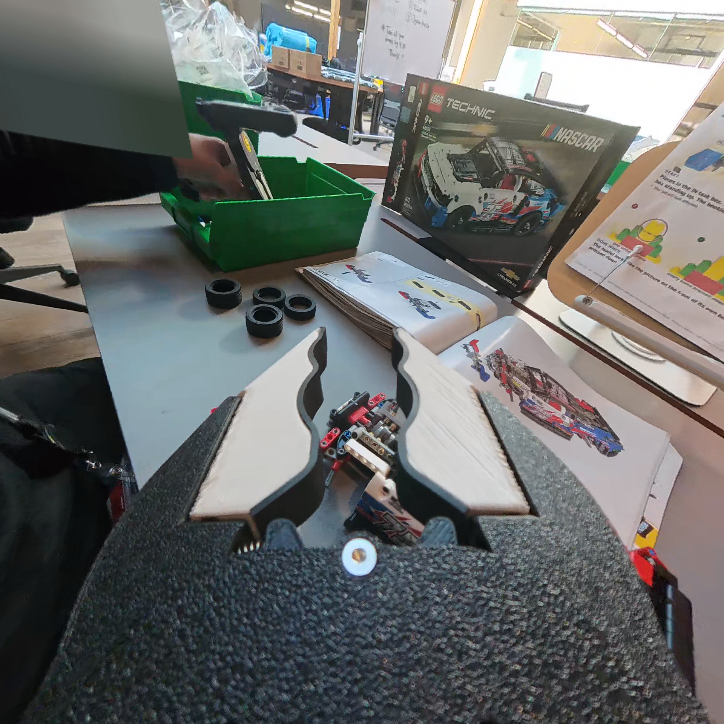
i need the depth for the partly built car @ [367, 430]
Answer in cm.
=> 26.7
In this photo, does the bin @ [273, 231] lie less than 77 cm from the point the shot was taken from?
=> yes
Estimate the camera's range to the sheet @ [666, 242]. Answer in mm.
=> 398
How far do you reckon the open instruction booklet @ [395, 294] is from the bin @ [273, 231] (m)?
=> 0.205
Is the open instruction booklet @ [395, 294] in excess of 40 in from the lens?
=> no
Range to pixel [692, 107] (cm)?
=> 433.9
